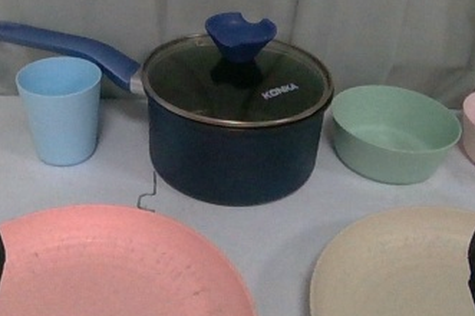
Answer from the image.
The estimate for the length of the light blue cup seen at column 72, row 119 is 10.1 cm.
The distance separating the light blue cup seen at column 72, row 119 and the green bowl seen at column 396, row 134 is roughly 33.1 cm.
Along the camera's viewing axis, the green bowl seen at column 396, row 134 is 59.0 cm out.
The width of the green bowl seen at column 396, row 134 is 11.4 cm.
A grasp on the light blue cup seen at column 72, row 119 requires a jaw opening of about 6.5 cm.
